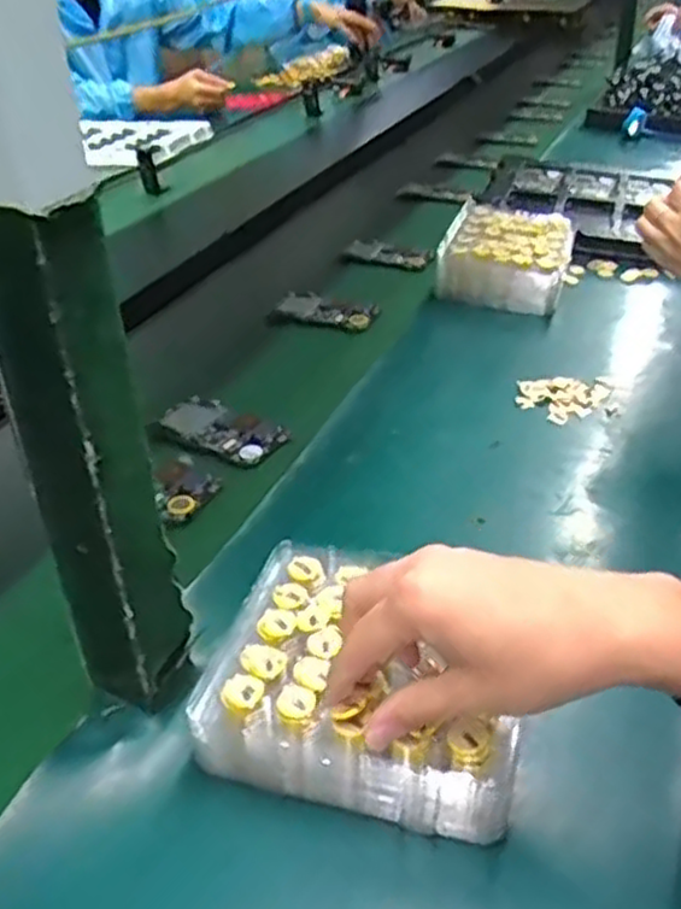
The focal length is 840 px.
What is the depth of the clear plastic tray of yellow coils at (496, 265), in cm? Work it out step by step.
Edge pixels: (438, 247), (567, 267)
True size ~ 16.5 cm
Size in the image = sqrt((567 - 438)**2 + (267 - 247)**2) = 131 px
Depth = focal length * true size / size in the image = 840 * 16.5 / 131 = 105.8 cm
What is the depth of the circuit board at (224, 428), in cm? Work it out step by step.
Edge pixels: (166, 412), (276, 450)
True size ~ 10.9 cm
Size in the image = sqrt((276 - 166)**2 + (450 - 412)**2) = 116 px
Depth = focal length * true size / size in the image = 840 * 10.9 / 116 = 78.9 cm
